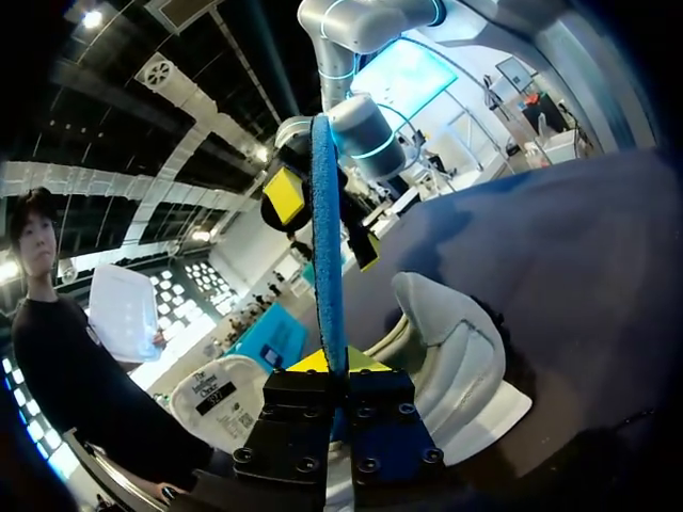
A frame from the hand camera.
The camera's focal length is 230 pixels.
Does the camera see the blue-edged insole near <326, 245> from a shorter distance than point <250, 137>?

Yes.

